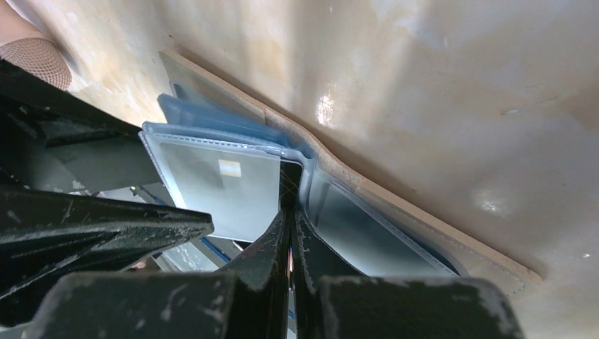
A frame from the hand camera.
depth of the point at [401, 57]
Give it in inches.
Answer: 3 inches
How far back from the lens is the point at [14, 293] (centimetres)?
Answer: 11 centimetres
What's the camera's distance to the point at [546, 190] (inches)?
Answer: 3 inches
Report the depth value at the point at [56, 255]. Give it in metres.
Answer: 0.11 metres
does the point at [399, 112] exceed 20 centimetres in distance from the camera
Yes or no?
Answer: no
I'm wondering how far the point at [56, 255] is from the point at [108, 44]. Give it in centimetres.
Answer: 13 centimetres
